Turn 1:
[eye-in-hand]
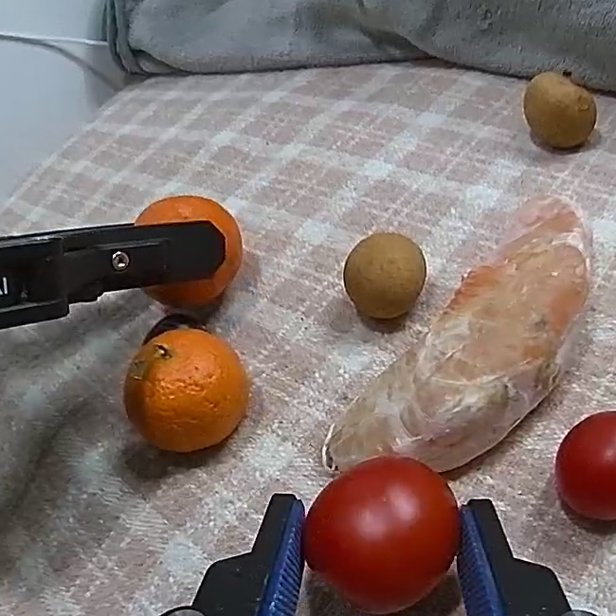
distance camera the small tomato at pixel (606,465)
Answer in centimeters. roughly 11.8 centimeters
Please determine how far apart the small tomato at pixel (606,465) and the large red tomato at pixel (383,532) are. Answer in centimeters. roughly 5.0 centimeters
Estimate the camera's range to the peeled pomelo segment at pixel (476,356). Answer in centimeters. roughly 13.5 centimeters
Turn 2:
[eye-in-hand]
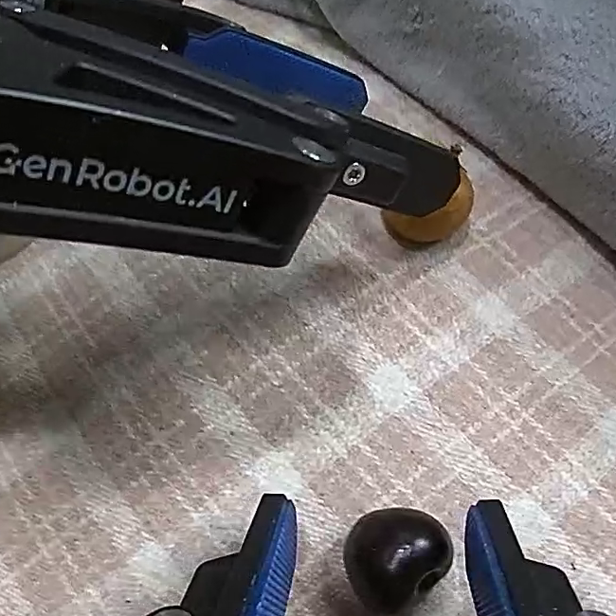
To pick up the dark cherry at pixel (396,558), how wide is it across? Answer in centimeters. roughly 2.4 centimeters
